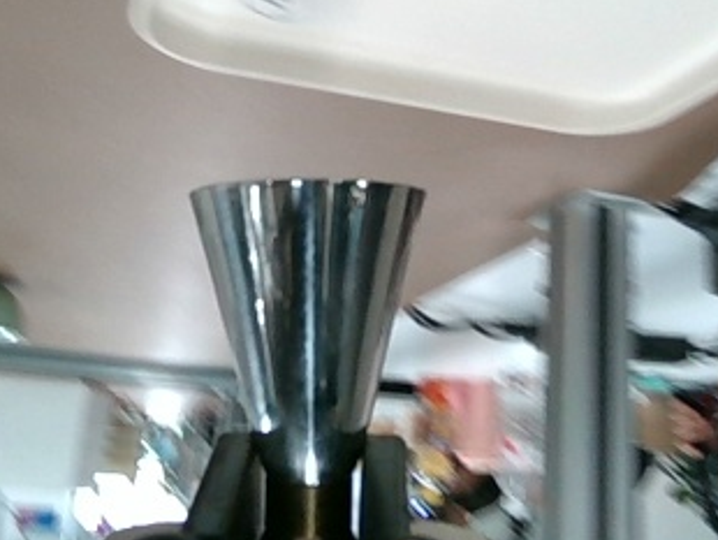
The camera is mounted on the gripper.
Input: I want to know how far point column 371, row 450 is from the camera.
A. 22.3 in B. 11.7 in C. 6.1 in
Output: C
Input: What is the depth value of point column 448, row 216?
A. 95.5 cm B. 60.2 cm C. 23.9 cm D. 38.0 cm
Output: B
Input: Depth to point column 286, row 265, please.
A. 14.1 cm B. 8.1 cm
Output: A
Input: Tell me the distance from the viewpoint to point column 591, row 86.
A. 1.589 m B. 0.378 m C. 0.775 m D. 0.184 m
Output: B
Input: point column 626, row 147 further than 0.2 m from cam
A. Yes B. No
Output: A
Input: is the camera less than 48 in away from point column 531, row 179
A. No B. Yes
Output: B
